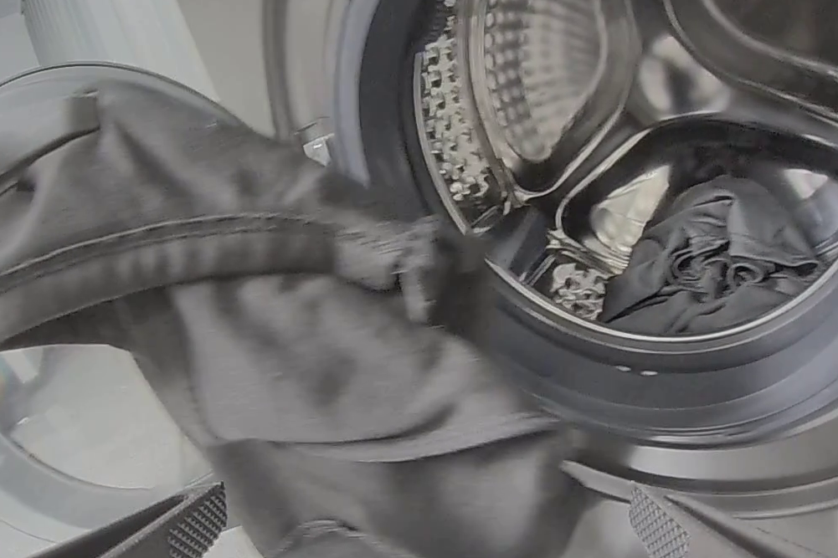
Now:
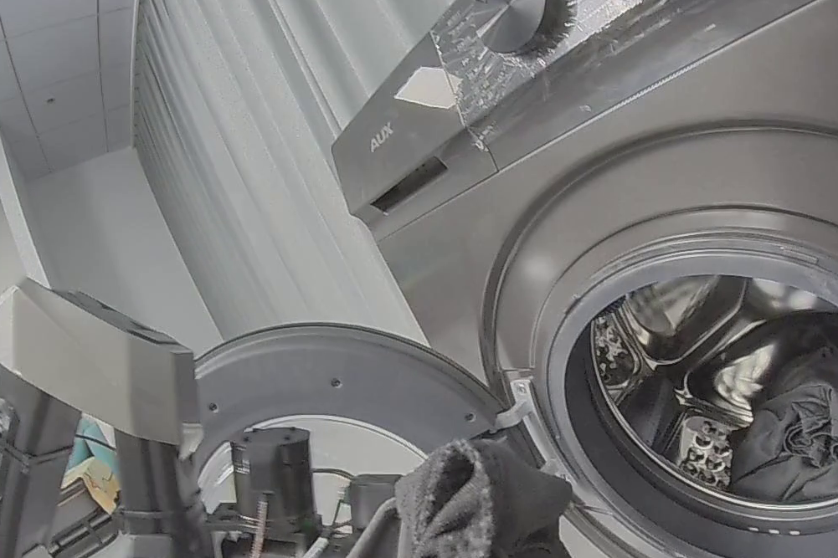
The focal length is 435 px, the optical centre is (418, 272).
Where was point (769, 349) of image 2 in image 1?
[656, 178]
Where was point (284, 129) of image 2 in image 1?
out of view
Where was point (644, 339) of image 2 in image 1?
[511, 162]
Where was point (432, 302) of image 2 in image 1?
[221, 46]
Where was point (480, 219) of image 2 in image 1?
out of view
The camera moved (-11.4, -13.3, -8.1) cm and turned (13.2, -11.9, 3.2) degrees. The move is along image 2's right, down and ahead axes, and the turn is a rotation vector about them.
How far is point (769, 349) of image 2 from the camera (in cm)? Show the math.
Same point in image 1: (656, 178)
Lens distortion: too large to triangulate
Estimated depth ≈ 48.5 cm
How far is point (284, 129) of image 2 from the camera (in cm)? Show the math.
Same point in image 1: out of view, so can't triangulate
Estimated depth ≈ 155.8 cm
